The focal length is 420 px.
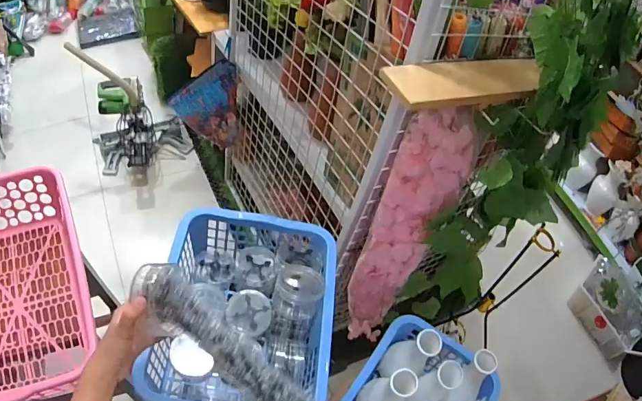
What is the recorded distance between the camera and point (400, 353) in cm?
87.7

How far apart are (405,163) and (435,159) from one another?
58mm

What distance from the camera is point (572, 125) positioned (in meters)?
0.703

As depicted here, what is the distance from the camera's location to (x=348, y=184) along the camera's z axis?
3.343 feet

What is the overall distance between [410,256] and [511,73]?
0.411 metres

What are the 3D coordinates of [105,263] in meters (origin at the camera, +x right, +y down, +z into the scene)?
(-0.861, 0.263, 1.531)

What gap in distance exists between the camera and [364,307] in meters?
0.981

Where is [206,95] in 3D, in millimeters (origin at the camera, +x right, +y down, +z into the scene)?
(-396, -376, 1425)

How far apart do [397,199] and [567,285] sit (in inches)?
67.70

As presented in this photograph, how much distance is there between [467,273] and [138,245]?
128.0 cm

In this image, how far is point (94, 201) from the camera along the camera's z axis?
1.718 m

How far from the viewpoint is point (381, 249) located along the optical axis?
86.0 cm

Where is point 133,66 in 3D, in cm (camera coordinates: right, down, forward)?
(-119.2, -89.6, 246.6)

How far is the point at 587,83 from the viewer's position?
0.638 m

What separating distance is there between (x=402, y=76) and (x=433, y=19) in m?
0.106

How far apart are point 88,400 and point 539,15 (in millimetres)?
775

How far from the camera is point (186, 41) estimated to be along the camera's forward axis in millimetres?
2021

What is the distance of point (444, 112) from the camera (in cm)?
69.0
